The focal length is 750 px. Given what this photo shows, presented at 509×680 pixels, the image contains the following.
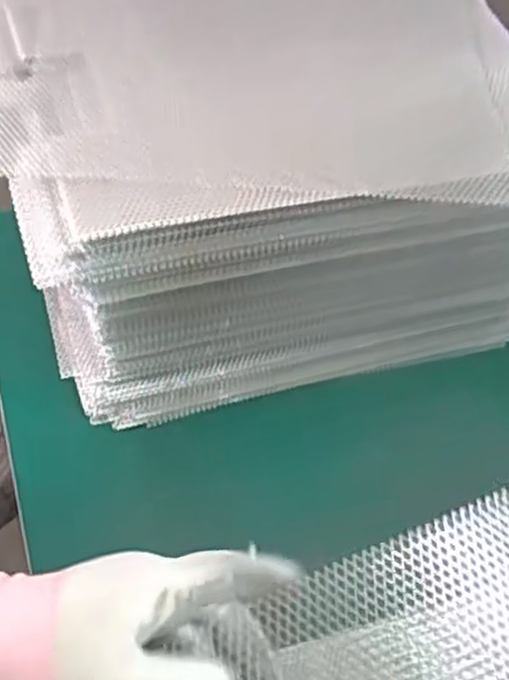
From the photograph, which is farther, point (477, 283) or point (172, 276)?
point (477, 283)

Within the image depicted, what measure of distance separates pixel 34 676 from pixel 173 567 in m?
0.078

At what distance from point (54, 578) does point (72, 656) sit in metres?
0.039

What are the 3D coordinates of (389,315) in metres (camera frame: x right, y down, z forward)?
(0.093, -0.015, 0.557)

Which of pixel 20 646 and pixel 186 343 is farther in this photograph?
pixel 186 343

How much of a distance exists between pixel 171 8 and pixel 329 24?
0.358 ft

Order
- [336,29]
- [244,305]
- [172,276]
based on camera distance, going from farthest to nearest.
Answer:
[336,29] → [244,305] → [172,276]

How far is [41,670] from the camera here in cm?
31.1

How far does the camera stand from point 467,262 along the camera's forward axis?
539 mm

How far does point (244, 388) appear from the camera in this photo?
55.2 cm

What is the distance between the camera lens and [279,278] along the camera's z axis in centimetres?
47.6

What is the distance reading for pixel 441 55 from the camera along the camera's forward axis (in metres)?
0.572

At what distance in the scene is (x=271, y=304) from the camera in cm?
49.6

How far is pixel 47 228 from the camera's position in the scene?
41.6 centimetres

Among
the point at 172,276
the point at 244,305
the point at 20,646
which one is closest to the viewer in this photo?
the point at 20,646

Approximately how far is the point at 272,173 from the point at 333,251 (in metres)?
0.141

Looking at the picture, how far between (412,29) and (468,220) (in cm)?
15.8

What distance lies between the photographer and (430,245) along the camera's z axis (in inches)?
19.88

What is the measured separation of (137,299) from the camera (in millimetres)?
445

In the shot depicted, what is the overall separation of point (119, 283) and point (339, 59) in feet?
0.811

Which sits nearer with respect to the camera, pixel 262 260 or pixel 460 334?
pixel 262 260

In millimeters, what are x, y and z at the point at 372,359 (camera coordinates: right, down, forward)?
(86, 17, 588)

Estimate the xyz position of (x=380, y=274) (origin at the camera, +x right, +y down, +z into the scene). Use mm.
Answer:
(79, -41, 515)
